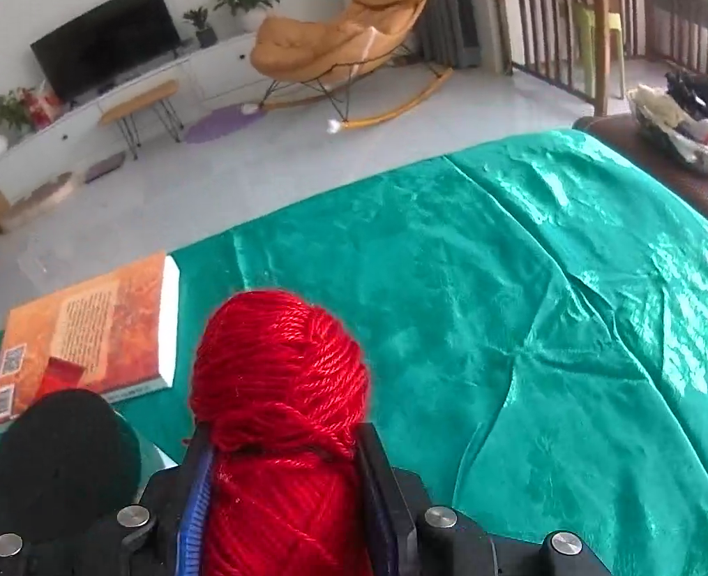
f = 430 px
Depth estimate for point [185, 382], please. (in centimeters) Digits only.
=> 30
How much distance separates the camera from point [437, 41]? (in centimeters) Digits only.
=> 213
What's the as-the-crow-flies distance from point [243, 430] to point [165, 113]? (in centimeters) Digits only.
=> 260
